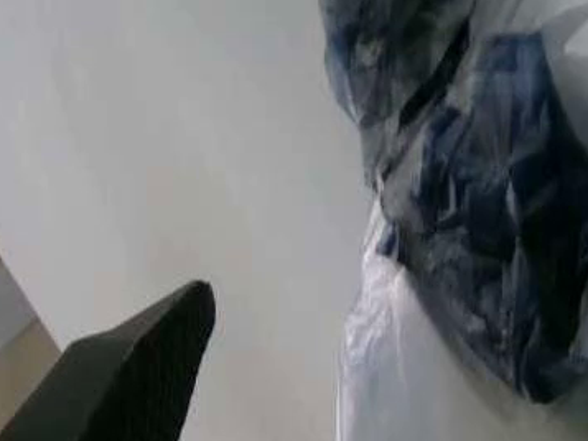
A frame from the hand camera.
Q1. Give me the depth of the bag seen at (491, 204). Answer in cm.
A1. Close to 13.4 centimeters.

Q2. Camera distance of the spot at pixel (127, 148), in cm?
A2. Roughly 40.8 centimeters.

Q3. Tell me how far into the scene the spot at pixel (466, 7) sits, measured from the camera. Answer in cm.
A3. Around 14.1 centimeters.

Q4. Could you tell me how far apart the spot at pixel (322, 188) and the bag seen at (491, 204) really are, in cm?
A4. roughly 13.0 centimeters

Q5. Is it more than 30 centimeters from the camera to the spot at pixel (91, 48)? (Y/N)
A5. Y

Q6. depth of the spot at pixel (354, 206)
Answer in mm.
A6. Approximately 244 millimeters.

